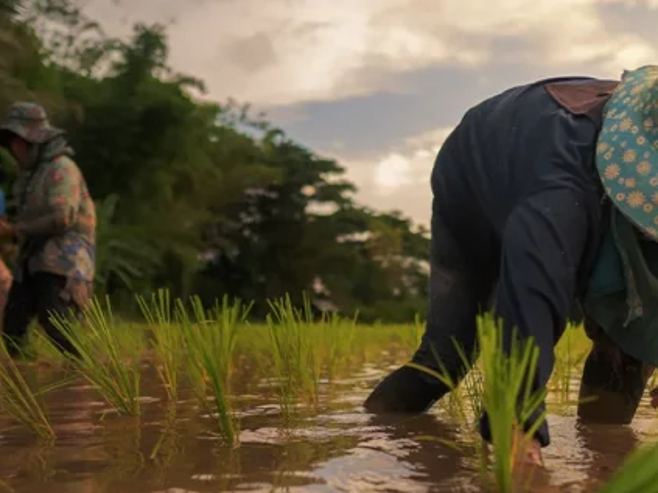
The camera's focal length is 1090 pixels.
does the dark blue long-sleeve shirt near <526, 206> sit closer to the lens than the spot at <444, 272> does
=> yes
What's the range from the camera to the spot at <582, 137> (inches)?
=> approximately 69.3 inches
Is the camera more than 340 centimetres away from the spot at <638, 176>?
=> no
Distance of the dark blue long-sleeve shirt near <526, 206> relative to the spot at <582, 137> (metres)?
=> approximately 0.166 metres
